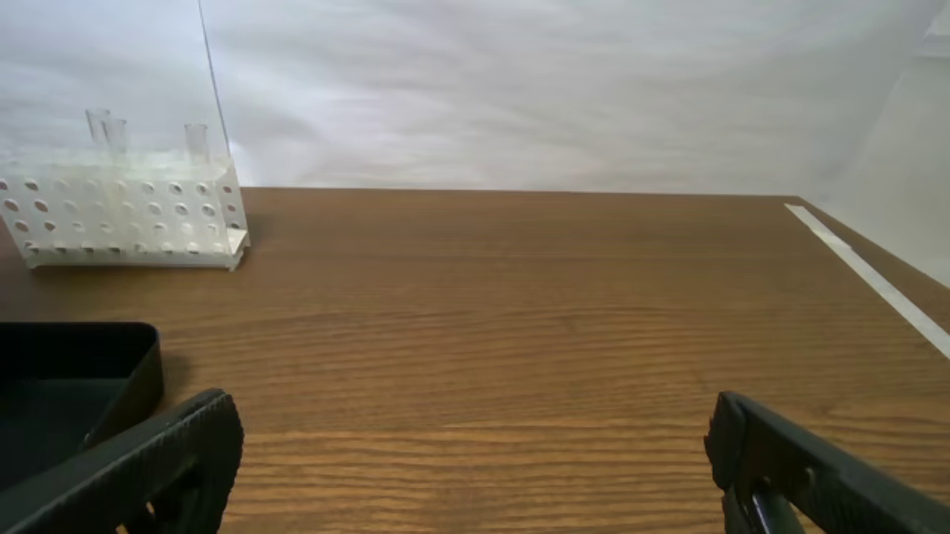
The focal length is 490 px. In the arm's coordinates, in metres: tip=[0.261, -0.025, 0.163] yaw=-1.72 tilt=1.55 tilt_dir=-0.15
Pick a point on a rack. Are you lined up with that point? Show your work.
Rack: pixel (128, 218)
Going straight down, the gripper lands: below the picture
Error right in the picture ≈ -0.299 m
Error up in the picture ≈ 0.309 m
Picture right, in the arm's axes = (cos(yaw), sin(yaw)) = (cos(-1.72), sin(-1.72)) = (-0.149, -0.989)
Picture up, in the arm's axes = (-sin(yaw), cos(yaw)) = (0.989, -0.149)
Move = error right × picture right + error up × picture up = -0.299 × (-0.149, -0.989) + 0.309 × (0.989, -0.149) = (0.350, 0.250) m
New position = tip + move = (0.261, -0.025) + (0.350, 0.250) = (0.611, 0.225) m
Length of the move = √(0.350² + 0.250²) = 0.430 m
Lined up (within 0.02 m)? 0.430 ≥ 0.02, so no
